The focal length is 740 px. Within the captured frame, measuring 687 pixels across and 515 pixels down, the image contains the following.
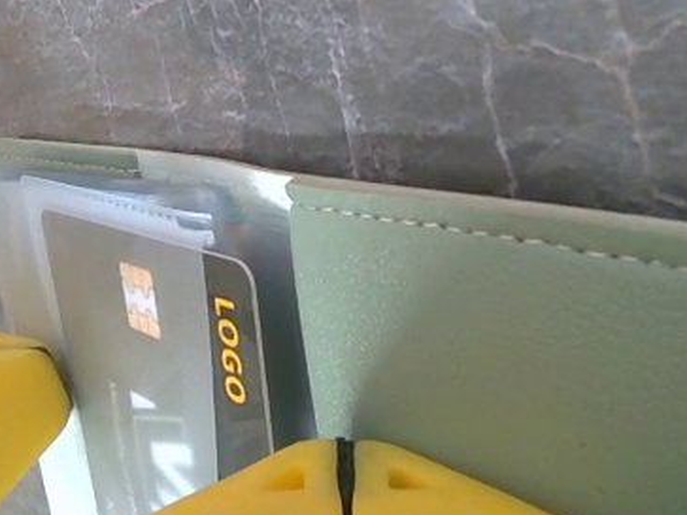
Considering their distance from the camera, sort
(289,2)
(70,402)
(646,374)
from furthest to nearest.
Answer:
(70,402) → (289,2) → (646,374)

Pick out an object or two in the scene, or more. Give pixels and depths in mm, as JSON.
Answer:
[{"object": "card", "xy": [148, 321], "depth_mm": 113}]

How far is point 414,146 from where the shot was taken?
84 millimetres

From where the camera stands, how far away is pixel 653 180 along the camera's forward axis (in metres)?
0.07

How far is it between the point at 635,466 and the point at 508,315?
18mm

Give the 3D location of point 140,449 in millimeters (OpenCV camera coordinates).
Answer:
(-34, 32, 126)

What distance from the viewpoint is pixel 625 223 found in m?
0.06

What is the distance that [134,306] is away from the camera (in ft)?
0.38

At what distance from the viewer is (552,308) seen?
2.76 inches

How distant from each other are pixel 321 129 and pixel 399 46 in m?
0.02

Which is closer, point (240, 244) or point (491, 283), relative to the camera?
point (491, 283)

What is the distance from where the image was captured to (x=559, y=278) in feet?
0.23

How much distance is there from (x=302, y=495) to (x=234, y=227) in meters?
0.04

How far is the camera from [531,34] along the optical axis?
69 millimetres

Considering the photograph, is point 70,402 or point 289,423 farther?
point 70,402

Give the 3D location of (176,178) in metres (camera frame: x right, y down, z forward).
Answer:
(-0.026, -0.012, 0.114)

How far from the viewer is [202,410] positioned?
0.11 m
